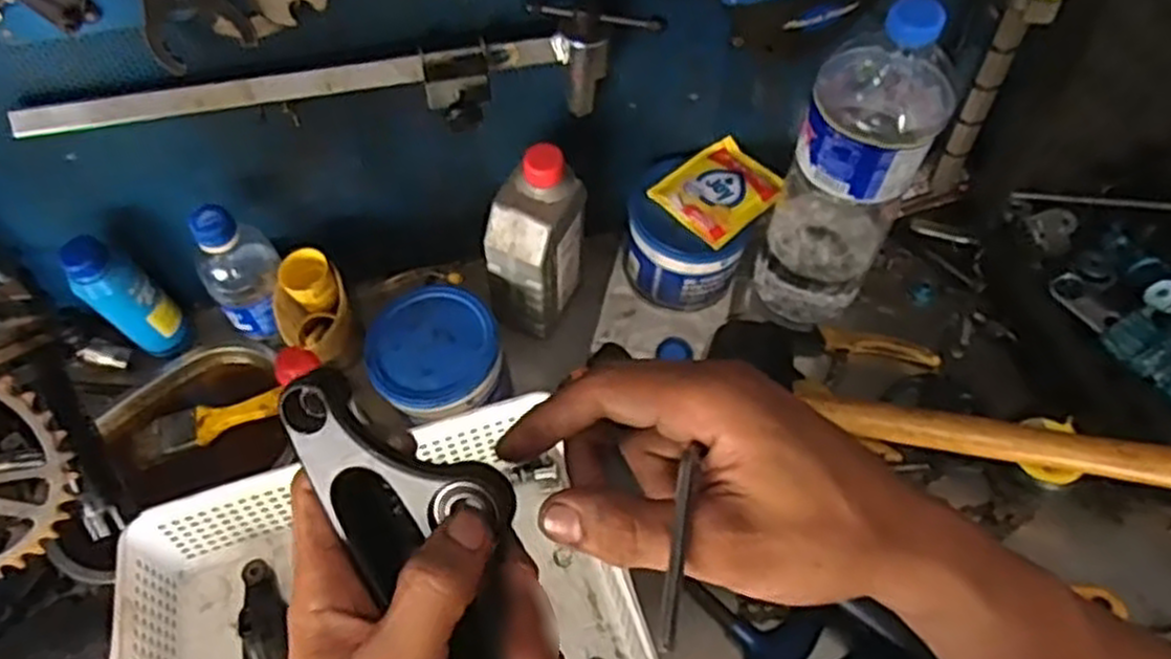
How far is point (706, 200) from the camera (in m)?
0.67
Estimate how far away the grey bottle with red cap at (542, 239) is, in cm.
65.6
